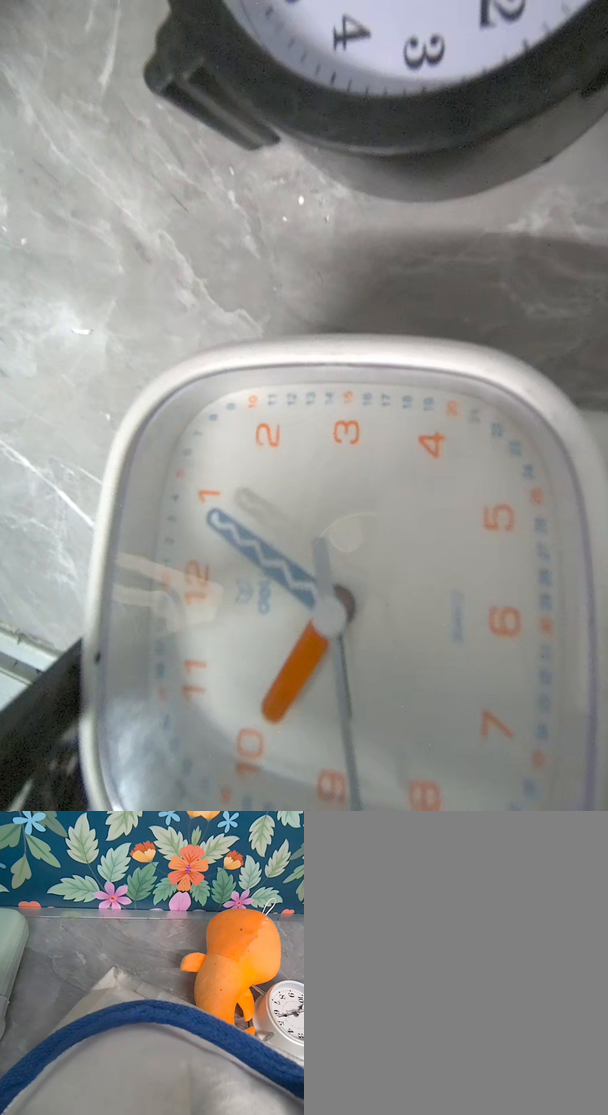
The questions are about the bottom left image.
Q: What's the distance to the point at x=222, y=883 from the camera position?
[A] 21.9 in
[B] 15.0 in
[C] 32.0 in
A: A
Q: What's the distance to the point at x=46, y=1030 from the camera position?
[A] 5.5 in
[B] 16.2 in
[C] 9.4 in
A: B
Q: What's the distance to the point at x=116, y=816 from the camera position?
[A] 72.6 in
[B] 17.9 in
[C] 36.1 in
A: B
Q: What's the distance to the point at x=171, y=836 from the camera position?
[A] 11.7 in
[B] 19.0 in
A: B
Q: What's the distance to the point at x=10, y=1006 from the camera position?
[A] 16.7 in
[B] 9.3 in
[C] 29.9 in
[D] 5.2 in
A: A
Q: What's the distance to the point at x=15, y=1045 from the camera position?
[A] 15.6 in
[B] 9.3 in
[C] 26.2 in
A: A
